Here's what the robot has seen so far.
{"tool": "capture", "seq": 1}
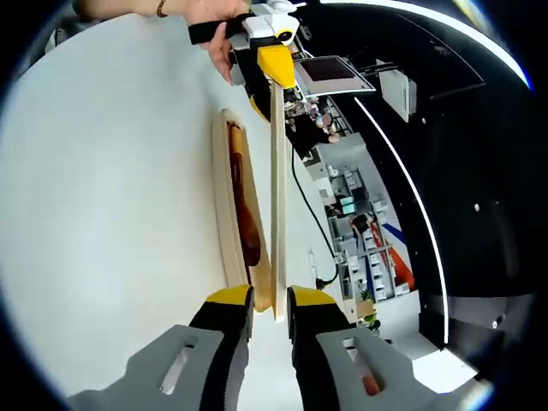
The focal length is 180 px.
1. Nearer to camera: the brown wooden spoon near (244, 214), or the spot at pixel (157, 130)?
the spot at pixel (157, 130)
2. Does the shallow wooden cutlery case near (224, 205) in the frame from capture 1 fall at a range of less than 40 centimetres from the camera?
yes
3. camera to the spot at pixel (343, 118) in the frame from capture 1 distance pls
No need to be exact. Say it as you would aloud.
four hundred ninety-six centimetres
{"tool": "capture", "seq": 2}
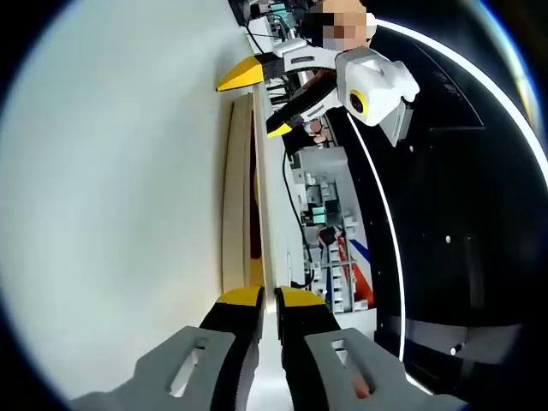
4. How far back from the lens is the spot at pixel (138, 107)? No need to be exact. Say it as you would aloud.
six centimetres
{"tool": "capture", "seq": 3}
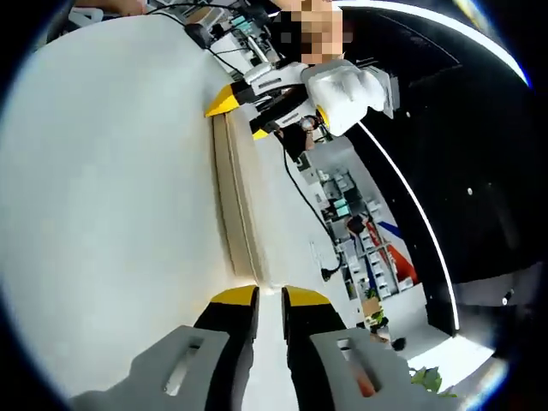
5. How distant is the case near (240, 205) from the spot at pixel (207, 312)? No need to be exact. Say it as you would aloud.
ten centimetres
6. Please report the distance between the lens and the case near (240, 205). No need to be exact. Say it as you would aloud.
fifteen centimetres
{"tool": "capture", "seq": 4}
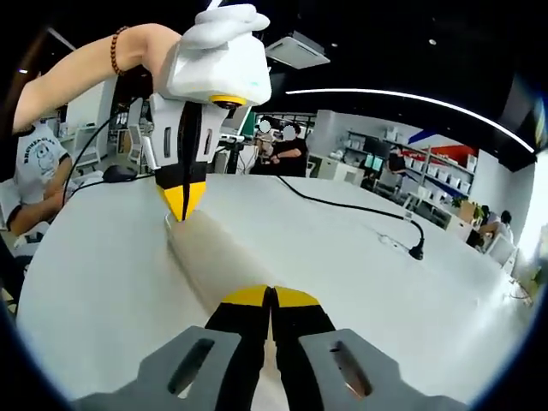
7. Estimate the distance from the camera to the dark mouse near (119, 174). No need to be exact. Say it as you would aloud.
thirty-one centimetres
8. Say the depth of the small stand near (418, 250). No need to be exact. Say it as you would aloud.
twenty-seven centimetres
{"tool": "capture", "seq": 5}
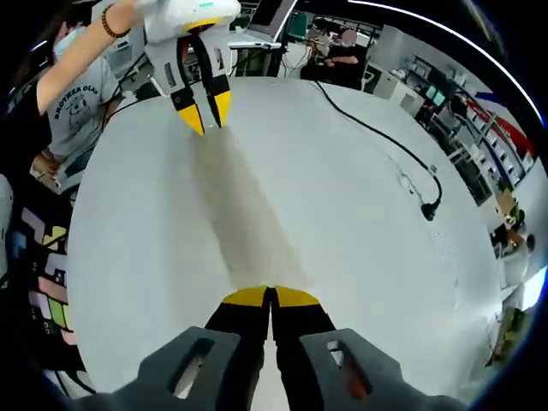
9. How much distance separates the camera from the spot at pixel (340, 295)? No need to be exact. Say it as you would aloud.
sixteen centimetres
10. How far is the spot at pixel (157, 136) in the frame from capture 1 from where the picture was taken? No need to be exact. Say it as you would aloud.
twelve centimetres
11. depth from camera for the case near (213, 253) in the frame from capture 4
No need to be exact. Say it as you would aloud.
sixteen centimetres
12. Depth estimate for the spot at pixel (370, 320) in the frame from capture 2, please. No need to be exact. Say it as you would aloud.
three hundred fifty-one centimetres
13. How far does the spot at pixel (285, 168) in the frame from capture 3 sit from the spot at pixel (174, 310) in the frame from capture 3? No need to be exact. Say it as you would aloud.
fifty-three centimetres
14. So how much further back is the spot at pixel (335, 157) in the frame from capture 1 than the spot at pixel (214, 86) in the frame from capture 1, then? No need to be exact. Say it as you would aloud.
four hundred eighty centimetres
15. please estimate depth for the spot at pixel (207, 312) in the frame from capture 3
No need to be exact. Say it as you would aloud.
seven centimetres
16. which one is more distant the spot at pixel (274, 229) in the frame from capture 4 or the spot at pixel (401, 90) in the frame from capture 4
the spot at pixel (401, 90) in the frame from capture 4
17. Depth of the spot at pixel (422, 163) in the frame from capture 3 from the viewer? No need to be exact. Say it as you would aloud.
two hundred forty-five centimetres
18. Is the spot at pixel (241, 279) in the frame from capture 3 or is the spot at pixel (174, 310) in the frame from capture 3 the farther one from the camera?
the spot at pixel (241, 279) in the frame from capture 3
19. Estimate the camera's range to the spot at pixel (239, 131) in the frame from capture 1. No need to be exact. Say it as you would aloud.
twenty-three centimetres
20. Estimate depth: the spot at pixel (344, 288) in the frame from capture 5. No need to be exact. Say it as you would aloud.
seventeen centimetres
